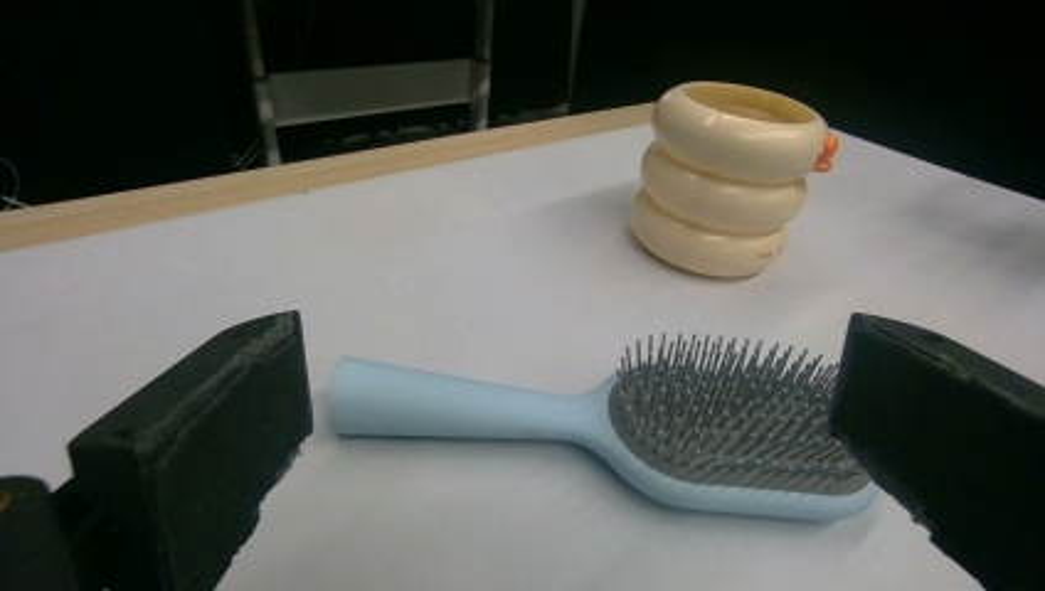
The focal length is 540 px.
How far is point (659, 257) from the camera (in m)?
0.350
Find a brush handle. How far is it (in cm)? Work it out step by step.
Pixel: (393, 400)
Opposite edges: (331, 396), (583, 402)
Span in the image = √((583 − 331)² + (402 − 396)²) = 252 px
Real span ≈ 9.9 cm
Distance from the camera = focal length × real span / span in the image = 540 × 9.9 / 252 = 21.2 cm
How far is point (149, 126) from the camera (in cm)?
127.2
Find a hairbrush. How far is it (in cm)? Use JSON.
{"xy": [706, 424], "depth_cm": 20.6}
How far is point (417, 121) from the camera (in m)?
2.156
